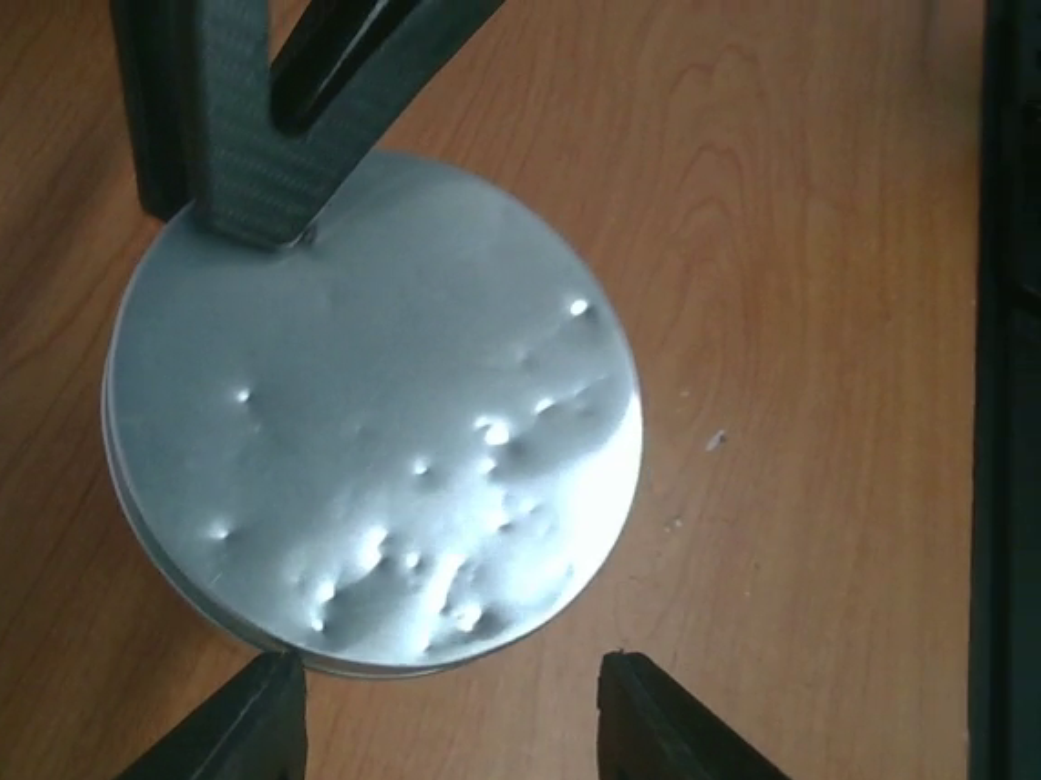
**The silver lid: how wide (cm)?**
It's about 8.2 centimetres across.

